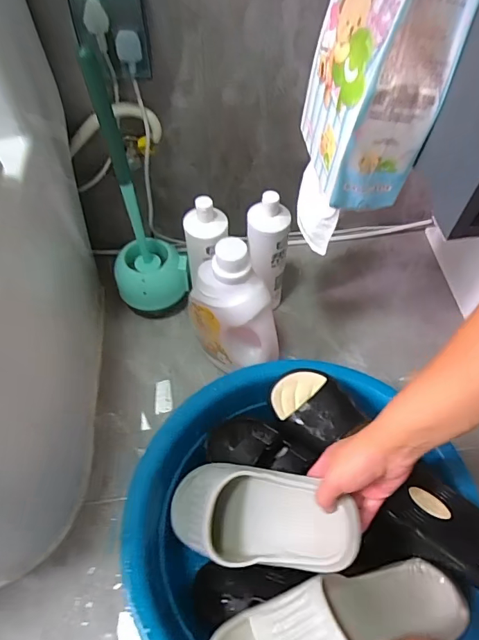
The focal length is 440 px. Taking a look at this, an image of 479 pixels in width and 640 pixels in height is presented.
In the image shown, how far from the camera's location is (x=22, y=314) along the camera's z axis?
2.304ft

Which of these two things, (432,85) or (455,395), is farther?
(432,85)

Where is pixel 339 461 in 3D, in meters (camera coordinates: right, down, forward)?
(0.094, 0.134, 0.404)

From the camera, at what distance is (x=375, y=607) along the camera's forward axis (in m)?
0.47

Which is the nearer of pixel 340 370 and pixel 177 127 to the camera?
pixel 340 370

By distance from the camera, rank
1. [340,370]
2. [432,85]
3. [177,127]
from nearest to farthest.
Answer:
[432,85], [340,370], [177,127]

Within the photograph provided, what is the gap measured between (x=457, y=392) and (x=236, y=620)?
1.146ft

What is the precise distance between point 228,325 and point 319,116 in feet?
1.05

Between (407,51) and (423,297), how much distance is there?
2.072 feet

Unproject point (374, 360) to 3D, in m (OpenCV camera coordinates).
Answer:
(0.271, 0.082, 0.866)

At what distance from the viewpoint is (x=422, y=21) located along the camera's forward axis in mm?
396

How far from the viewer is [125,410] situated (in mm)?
808

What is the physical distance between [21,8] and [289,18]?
38.9 cm

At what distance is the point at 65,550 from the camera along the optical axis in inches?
26.17

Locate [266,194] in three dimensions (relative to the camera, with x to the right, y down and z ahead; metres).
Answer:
(0.045, -0.205, 0.740)

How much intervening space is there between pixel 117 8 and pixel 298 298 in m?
0.58

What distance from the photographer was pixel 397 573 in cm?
49.4

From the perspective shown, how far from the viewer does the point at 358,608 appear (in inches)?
18.60

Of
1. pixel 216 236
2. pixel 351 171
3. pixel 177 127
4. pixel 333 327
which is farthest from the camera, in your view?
pixel 333 327

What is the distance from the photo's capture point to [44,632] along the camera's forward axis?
60.0 centimetres

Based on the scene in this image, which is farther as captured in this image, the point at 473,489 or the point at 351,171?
the point at 473,489

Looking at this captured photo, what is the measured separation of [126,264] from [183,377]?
0.24m

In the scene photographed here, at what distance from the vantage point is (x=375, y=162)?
50.3cm
